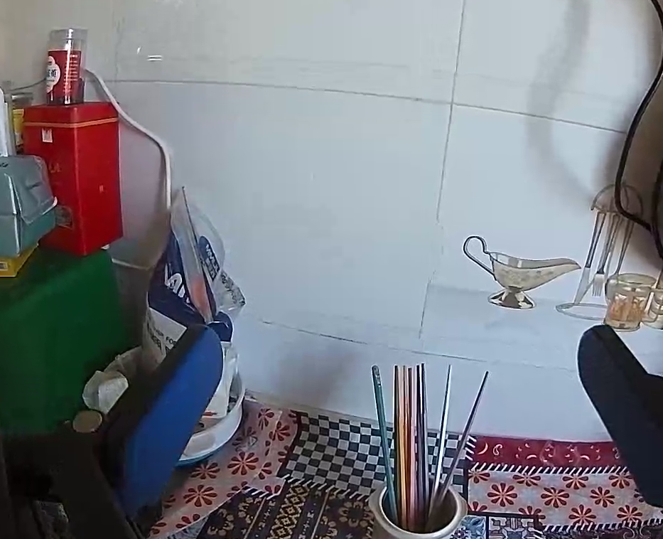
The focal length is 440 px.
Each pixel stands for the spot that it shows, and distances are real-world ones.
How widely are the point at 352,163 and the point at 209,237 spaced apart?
0.604 ft

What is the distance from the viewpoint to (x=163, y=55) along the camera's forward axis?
46.7cm

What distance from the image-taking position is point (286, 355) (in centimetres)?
58.3

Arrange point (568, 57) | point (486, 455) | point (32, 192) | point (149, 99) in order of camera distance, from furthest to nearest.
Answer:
point (486, 455)
point (149, 99)
point (32, 192)
point (568, 57)

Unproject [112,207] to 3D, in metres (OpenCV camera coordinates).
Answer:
(-0.308, -0.074, 0.551)

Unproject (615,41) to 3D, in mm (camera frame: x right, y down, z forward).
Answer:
(279, -222, 323)

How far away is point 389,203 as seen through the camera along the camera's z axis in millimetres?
461

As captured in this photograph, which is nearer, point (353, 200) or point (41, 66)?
point (353, 200)

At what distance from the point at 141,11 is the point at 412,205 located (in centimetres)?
42.5

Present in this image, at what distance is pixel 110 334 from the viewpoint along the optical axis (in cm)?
55.6

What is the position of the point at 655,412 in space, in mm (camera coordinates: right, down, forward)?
(65, 33, 70)

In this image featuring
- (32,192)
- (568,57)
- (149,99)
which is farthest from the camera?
(149,99)

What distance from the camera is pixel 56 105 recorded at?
45.4 centimetres

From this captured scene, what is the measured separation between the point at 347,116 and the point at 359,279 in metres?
0.185

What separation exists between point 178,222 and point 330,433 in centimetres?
35.7

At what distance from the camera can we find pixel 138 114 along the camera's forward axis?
508mm

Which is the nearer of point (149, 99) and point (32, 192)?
point (32, 192)

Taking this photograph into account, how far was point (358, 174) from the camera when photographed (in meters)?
0.458

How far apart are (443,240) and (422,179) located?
0.234 ft

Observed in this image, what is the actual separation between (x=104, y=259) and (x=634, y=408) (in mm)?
591

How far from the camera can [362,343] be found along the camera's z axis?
542mm

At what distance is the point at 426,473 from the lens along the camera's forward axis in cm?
43.5
